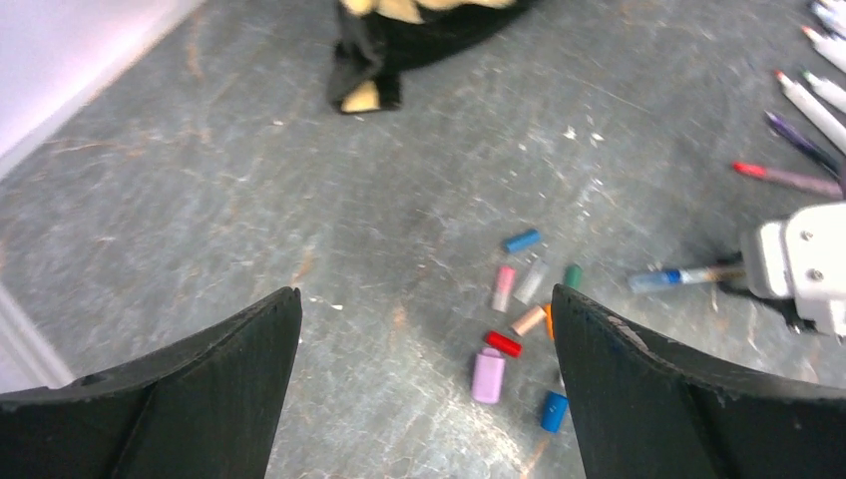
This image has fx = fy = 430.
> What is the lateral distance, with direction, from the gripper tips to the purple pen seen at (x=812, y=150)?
right: 34.6 cm
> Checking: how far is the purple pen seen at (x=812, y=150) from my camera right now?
38.3 cm
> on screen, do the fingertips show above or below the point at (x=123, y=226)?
below
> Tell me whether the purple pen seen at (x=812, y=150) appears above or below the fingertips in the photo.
above
